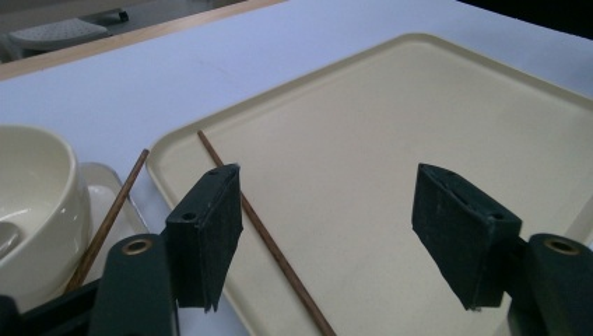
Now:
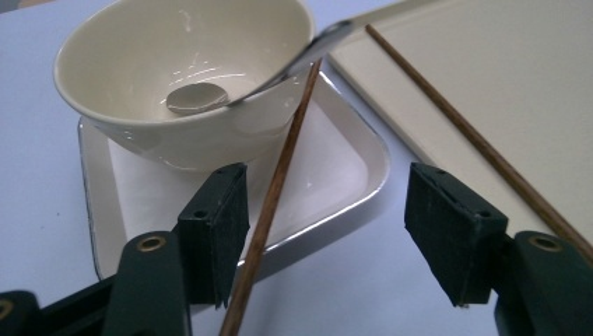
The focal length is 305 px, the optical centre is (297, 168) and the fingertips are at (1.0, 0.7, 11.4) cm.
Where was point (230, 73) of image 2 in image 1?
[15, 211]
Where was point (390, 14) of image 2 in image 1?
[223, 117]
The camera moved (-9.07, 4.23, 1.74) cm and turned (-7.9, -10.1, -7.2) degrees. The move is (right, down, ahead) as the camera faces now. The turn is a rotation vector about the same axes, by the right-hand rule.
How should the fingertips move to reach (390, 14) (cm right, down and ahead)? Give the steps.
Same point in image 1: (223, 117)
Lens distortion: small
Corrected for the turn = (223, 117) rotated by (7.9, 10.1, 7.2) degrees = (286, 69)
Parallax in x = 286 - 390 = -104 px
Pixels from centre = 286 - 297 = -11 px
Depth = (focal length × move right - pixels from centre × move ahead) / parallax = (305 × (-9.07) - (-11) × 1.74) / (-104) = (-2766.35 - (-19.14)) / (-104) = -2747.21 / (-104) = 26.4 cm
Right of the camera ≈ 8.2 cm
Down from the camera ≈ -13.4 cm
From the fingertips = (right, down, depth) - fingertips = (8.2, -13.4, 26.4) - (1.0, 0.7, 11.4) = (7.2, -14.1, 15.0) cm
Between the fingers? no
